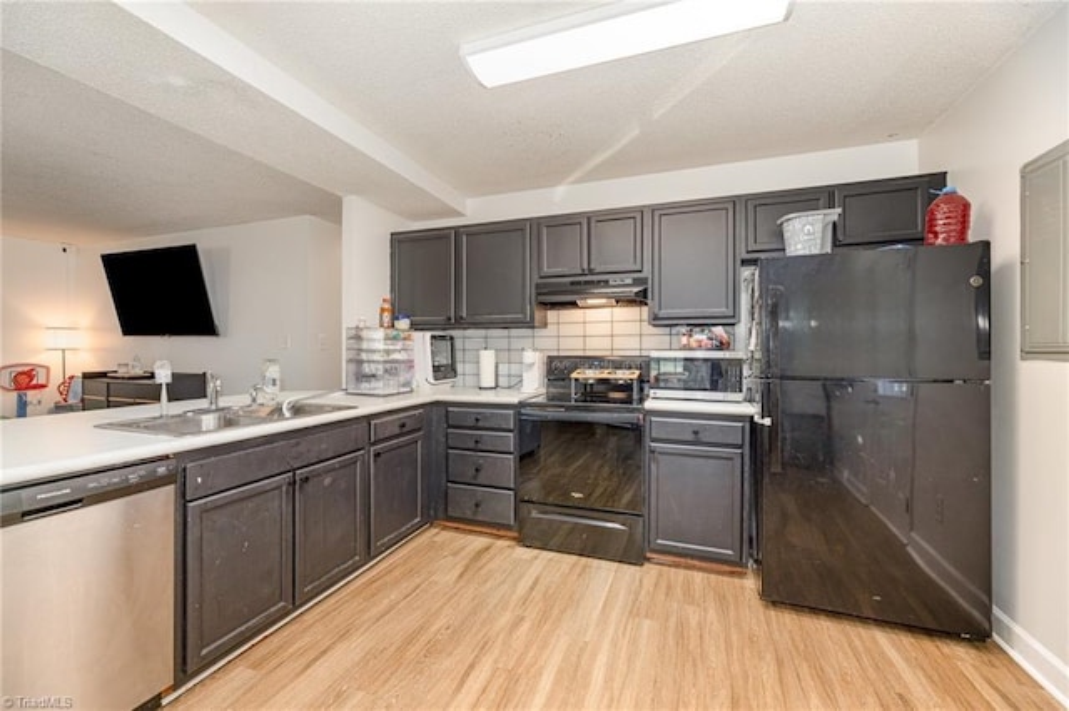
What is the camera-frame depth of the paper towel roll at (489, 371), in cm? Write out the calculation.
Edge pixels: (488, 348), (487, 389)
Real span parallel to the image plane: about 31.1 cm
Span in the image = sqrt((488 - 487)^2 + (389 - 348)^2) = 41 px
Focal length: about 440 px
Distance from the camera = focal length * real span / span in the image = 440 * 31.1 / 41 = 333.8 cm
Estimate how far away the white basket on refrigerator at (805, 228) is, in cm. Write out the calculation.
Edge pixels: (777, 220), (838, 220)
Real span parallel to the image plane: about 31.6 cm
Span in the image = 838 - 777 = 61 px
Distance from the camera = focal length * real span / span in the image = 440 * 31.6 / 61 = 227.9 cm
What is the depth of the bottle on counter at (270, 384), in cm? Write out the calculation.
Edge pixels: (271, 359), (271, 404)
Real span parallel to the image plane: about 24.8 cm
Span in the image = 404 - 359 = 45 px
Distance from the camera = focal length * real span / span in the image = 440 * 24.8 / 45 = 242.5 cm
